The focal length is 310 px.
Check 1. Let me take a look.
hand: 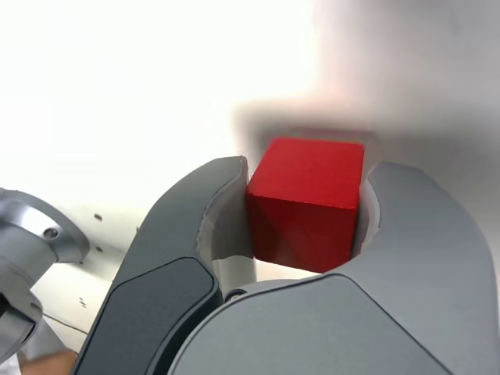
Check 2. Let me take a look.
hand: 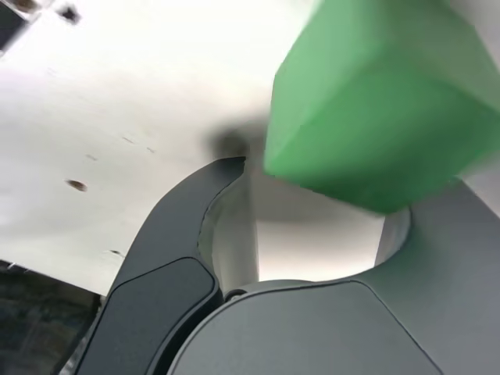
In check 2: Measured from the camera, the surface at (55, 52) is 0.101 m away.
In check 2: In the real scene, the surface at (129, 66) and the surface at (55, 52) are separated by 0.025 m, point to point.
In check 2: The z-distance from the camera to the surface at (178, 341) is 0.062 m.
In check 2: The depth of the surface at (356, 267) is 0.217 m.
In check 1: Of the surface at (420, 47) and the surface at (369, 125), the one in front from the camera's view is the surface at (420, 47).
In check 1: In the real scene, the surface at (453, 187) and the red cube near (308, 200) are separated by 0.093 m, point to point.
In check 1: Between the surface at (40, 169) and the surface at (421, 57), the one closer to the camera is the surface at (421, 57).
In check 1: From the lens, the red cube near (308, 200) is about 0.100 m away.
